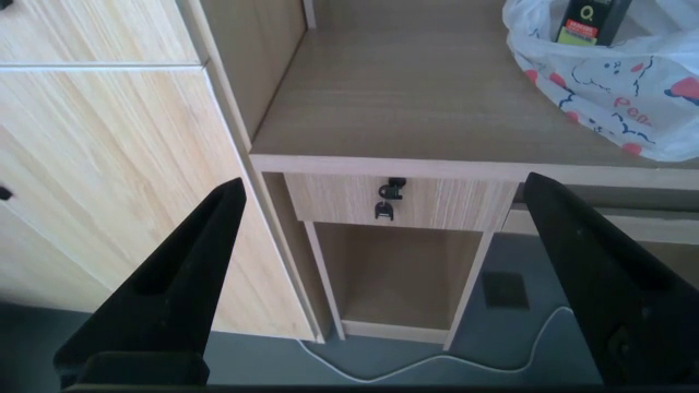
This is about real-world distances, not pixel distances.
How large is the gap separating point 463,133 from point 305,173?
0.182 metres

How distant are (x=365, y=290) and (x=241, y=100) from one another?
0.612 metres

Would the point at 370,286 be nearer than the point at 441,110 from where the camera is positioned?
No

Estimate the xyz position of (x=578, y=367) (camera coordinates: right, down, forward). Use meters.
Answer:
(0.549, 0.393, 0.853)

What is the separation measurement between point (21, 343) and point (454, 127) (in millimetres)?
1185

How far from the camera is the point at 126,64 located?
0.326 m

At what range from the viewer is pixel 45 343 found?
36.04 inches

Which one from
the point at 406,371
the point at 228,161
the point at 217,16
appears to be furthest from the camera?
the point at 406,371

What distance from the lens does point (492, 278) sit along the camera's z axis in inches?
38.94

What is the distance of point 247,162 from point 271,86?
106mm

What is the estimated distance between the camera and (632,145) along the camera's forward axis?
0.342 metres

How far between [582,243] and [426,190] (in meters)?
0.330

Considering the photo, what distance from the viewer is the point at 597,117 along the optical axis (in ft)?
1.186

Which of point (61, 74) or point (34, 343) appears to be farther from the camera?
point (34, 343)

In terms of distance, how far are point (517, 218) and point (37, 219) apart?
27.97 inches

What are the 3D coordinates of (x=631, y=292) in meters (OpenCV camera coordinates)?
(0.063, 0.020, 0.079)

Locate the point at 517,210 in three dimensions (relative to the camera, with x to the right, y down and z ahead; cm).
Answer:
(20.9, 0.8, 44.5)

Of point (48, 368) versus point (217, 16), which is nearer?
point (217, 16)

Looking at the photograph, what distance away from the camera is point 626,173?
358mm

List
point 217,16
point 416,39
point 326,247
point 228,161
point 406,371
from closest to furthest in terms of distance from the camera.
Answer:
point 217,16
point 228,161
point 416,39
point 326,247
point 406,371

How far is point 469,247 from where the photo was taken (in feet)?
1.977

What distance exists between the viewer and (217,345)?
35.47 inches

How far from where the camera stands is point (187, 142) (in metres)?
0.394
